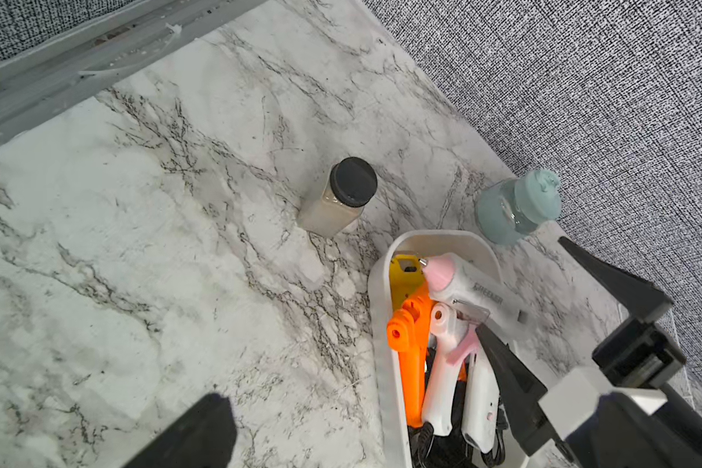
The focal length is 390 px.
Is the white storage box at (x=427, y=243) left or right of the robot hand?
In the photo, the white storage box at (x=427, y=243) is found to the right of the gripper.

Measure how far the pale teal bottle at (x=516, y=204) is from the gripper's fingertips. [millimeters]
The distance from the fingertips to the pale teal bottle at (x=516, y=204) is 434mm.

How far in front of the tool tip does the black lid at (x=350, y=175) sit along the tool axis, ignoring sideways offset, in millimeters?
The fingertips would draw level with the black lid at (x=350, y=175) after a forward move of 257mm.

you're the gripper. is the orange glue gun at (x=408, y=327) less than 110mm from your fingertips? Write 1 for yes and 0 for no.
0

